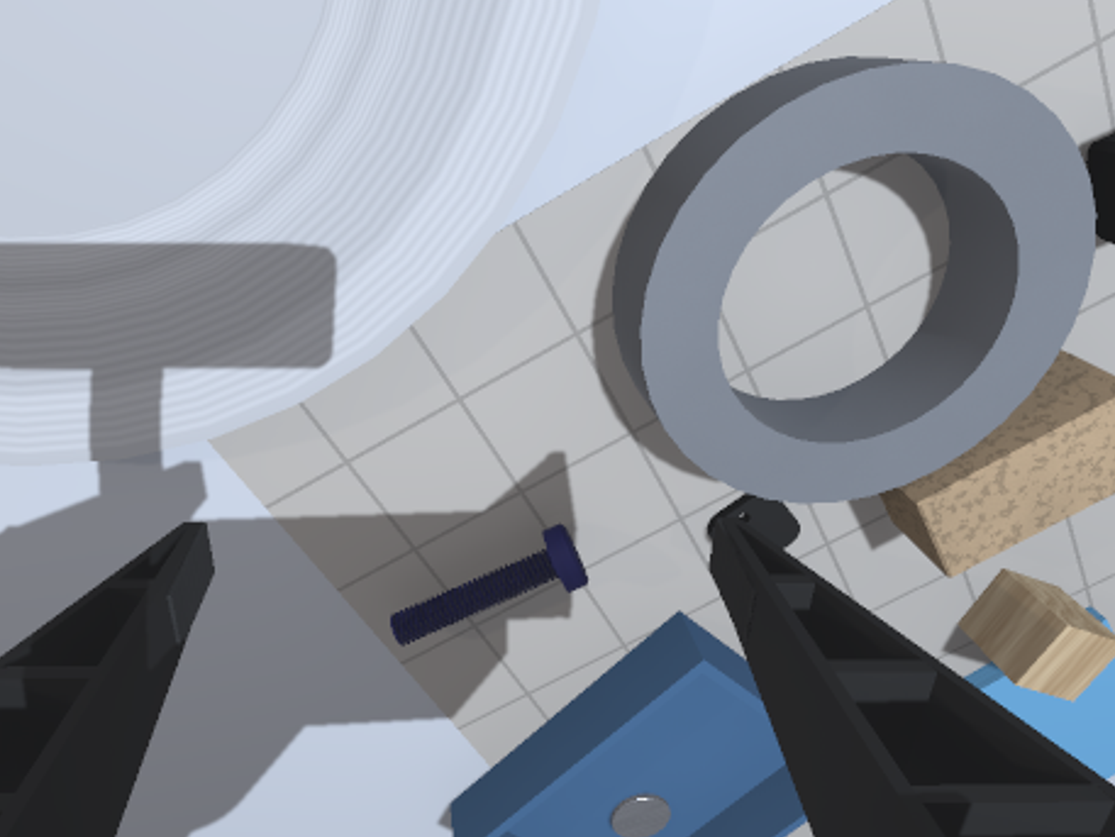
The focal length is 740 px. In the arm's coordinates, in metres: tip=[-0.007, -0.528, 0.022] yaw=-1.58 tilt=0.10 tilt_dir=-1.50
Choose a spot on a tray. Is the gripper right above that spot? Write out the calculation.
Tray: pixel (664, 757)
Spot straight below the gripper: (437, 385)
Gap right in the picture: about 0.079 m
Gap up in the picture: about -0.154 m
Picture right, in the arm's axes = (cos(yaw), sin(yaw)) = (cos(-1.58), sin(-1.58)) = (-0.009, -1.000)
Picture up, in the arm's axes = (-sin(yaw), cos(yaw)) = (1.000, -0.009)
Move = gap right * picture right + gap up * picture up = 0.079 * (-0.009, -1.000) + (-0.154) * (1.000, -0.009) = (-0.155, -0.078) m
New position = tip + move = (-0.007, -0.528) + (-0.155, -0.078) = (-0.162, -0.606) m
Length of the move = sqrt((-0.155)^2 + (-0.078)^2) = 0.174 m
Lined up (within 0.02 m)? 0.174 >= 0.02, so no
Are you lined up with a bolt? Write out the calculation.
Bolt: pixel (494, 589)
Spot straight below the gripper: (437, 385)
Gap right in the picture: about 0.016 m
Gap up in the picture: about -0.062 m
Picture right, in the arm's axes = (cos(yaw), sin(yaw)) = (cos(-1.58), sin(-1.58)) = (-0.009, -1.000)
Picture up, in the arm's axes = (-sin(yaw), cos(yaw)) = (1.000, -0.009)
Move = gap right * picture right + gap up * picture up = 0.016 * (-0.009, -1.000) + (-0.062) * (1.000, -0.009) = (-0.062, -0.015) m
New position = tip + move = (-0.007, -0.528) + (-0.062, -0.015) = (-0.069, -0.543) m
Length of the move = sqrt((-0.062)^2 + (-0.015)^2) = 0.064 m
Lined up (within 0.02 m)? 0.064 >= 0.02, so no
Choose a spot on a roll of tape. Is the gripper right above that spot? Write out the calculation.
Roll of tape: pixel (969, 323)
Spot straight below the gripper: (437, 385)
Gap right in the picture: about 0.142 m
Gap up in the picture: about 0.017 m
Picture right, in the arm's axes = (cos(yaw), sin(yaw)) = (cos(-1.58), sin(-1.58)) = (-0.009, -1.000)
Picture up, in the arm's axes = (-sin(yaw), cos(yaw)) = (1.000, -0.009)
Move = gap right * picture right + gap up * picture up = 0.142 * (-0.009, -1.000) + 0.017 * (1.000, -0.009) = (0.016, -0.142) m
New position = tip + move = (-0.007, -0.528) + (0.016, -0.142) = (0.009, -0.670) m
Length of the move = sqrt(0.016^2 + (-0.142)^2) = 0.143 m
Lined up (within 0.02 m)? 0.143 >= 0.02, so no
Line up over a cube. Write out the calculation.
Cube: pixel (1040, 635)
Spot straight below the gripper: (437, 385)
Gap right in the picture: about 0.189 m
Gap up in the picture: about -0.088 m
Picture right, in the arm's axes = (cos(yaw), sin(yaw)) = (cos(-1.58), sin(-1.58)) = (-0.009, -1.000)
Picture up, in the arm's axes = (-sin(yaw), cos(yaw)) = (1.000, -0.009)
Move = gap right * picture right + gap up * picture up = 0.189 * (-0.009, -1.000) + (-0.088) * (1.000, -0.009) = (-0.090, -0.188) m
New position = tip + move = (-0.007, -0.528) + (-0.090, -0.188) = (-0.097, -0.716) m
Length of the move = sqrt((-0.090)^2 + (-0.188)^2) = 0.208 m
Lined up before the move (within 0.02 m)? 0.208 >= 0.02, so no
